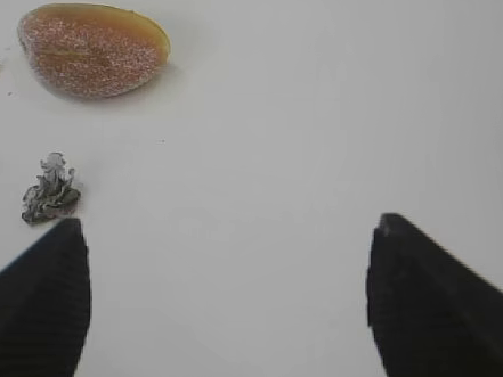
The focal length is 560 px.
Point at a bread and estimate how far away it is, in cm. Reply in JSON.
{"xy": [92, 48], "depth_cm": 39.0}
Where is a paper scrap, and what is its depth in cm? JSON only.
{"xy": [49, 189], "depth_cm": 35.9}
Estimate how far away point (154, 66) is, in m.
0.41
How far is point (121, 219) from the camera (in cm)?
36.9
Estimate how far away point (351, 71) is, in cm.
44.7
